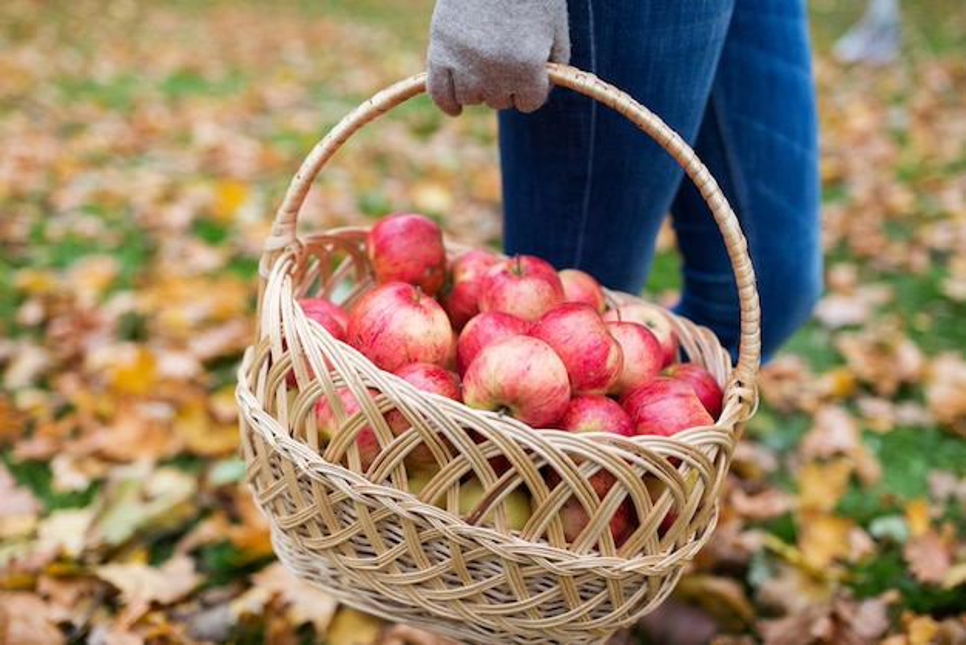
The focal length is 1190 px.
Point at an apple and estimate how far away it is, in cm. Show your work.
Pixel: (519, 380)
Edge pixels: (466, 368), (570, 394)
Size in pixels = √((570 − 466)² + (394 − 368)²) = 107 px
Actual size ≈ 7.1 cm
Distance from the camera = focal length × actual size ÷ size in pixels = 1190 × 7.1 ÷ 107 = 79.0 cm
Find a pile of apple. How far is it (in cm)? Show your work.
Pixel: (513, 347)
Edge pixels: (303, 298), (719, 409)
Size in pixels = √((719 − 303)² + (409 − 298)²) = 431 px
Actual size ≈ 30.8 cm
Distance from the camera = focal length × actual size ÷ size in pixels = 1190 × 30.8 ÷ 431 = 85.0 cm
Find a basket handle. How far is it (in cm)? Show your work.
Pixel: (593, 91)
Edge pixels: (320, 142), (741, 235)
Size in pixels = √((741 − 320)² + (235 − 142)²) = 431 px
Actual size ≈ 28.8 cm
Distance from the camera = focal length × actual size ÷ size in pixels = 1190 × 28.8 ÷ 431 = 79.5 cm
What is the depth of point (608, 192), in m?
0.942
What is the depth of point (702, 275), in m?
1.104
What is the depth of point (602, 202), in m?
0.951
